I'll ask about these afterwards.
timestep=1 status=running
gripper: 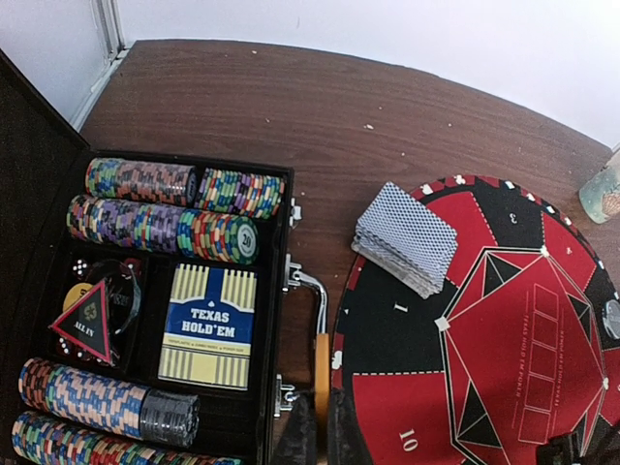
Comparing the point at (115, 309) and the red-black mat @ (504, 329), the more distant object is the red-black mat @ (504, 329).
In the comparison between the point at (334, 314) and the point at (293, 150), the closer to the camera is the point at (334, 314).
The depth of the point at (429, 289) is 27.5 cm.
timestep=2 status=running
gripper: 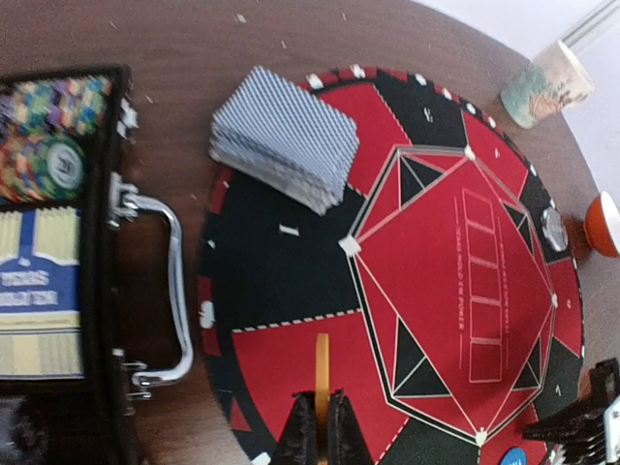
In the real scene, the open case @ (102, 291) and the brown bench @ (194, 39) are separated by 23.4 cm, point to point.
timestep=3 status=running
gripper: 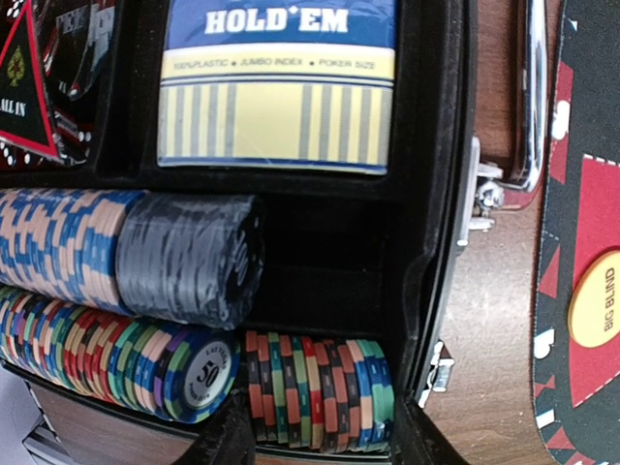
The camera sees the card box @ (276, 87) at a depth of 7.9 cm.
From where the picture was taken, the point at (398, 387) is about 8.7 cm away.
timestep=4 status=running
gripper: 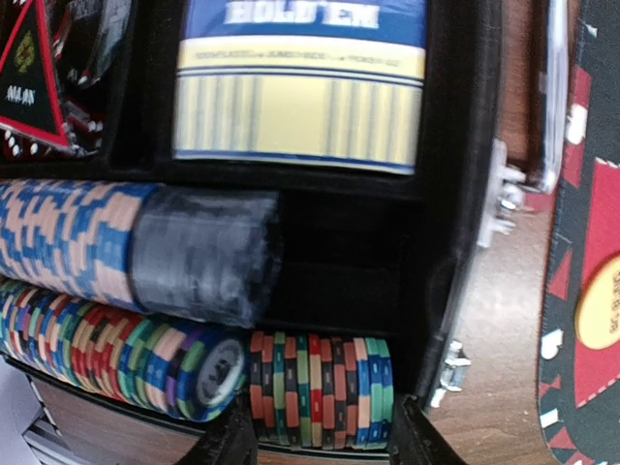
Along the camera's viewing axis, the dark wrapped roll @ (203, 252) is 7.3 cm out.
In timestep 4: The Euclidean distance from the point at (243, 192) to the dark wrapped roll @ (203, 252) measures 2.0 cm.
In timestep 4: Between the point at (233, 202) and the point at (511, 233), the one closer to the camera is the point at (233, 202).
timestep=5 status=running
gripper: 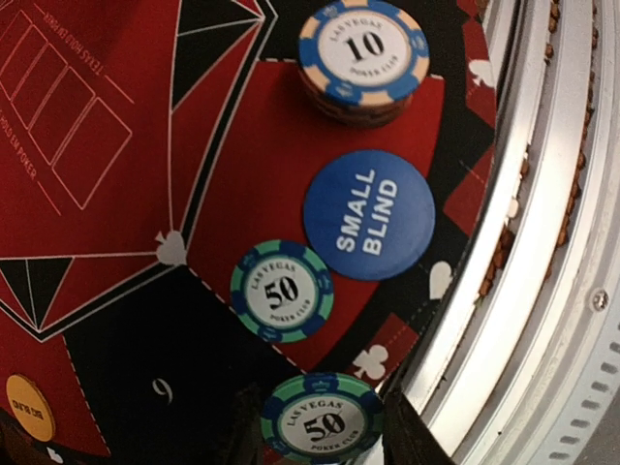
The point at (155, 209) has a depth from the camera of 12.6 cm.
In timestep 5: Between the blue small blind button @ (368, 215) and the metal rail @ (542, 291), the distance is 9.1 cm.
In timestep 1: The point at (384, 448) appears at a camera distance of 22.7 cm.
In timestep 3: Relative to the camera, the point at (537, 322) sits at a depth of 11.7 cm.
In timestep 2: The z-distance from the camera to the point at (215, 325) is 17.8 cm.
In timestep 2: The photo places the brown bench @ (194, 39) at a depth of 24.0 cm.
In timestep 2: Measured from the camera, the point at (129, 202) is 15.9 cm away.
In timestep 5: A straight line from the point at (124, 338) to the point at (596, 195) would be 23.3 cm long.
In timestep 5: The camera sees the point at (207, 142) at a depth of 12.3 cm.
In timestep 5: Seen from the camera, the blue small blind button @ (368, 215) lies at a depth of 11.7 cm.
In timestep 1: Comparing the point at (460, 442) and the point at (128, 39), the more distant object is the point at (128, 39).
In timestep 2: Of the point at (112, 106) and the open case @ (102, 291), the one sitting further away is the point at (112, 106).
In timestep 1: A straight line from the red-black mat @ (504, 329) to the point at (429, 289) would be 11.2 cm long.
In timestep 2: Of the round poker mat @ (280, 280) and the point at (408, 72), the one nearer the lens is the round poker mat @ (280, 280).
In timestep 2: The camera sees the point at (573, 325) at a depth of 33.1 cm.
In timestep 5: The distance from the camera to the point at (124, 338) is 12.9 cm.
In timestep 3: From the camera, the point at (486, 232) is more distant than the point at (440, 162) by 4.0 cm.
